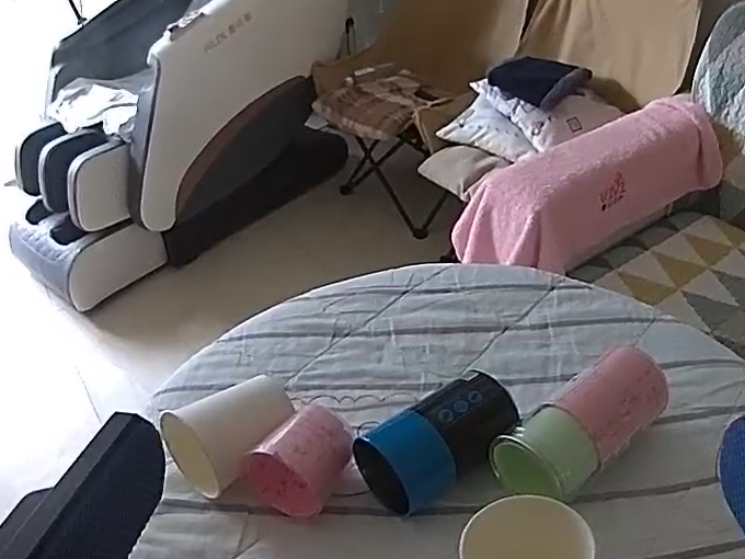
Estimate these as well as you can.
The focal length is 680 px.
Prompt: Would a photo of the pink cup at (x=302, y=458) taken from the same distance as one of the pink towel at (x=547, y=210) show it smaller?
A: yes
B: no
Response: A: yes

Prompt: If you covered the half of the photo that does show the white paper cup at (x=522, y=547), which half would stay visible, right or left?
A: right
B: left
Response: B: left

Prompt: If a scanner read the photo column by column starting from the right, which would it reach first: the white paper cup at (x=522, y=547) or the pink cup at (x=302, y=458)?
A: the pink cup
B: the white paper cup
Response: B: the white paper cup

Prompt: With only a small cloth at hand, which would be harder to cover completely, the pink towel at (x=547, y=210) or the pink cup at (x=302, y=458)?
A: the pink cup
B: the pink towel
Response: B: the pink towel

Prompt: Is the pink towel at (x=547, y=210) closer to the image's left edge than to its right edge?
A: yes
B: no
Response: B: no

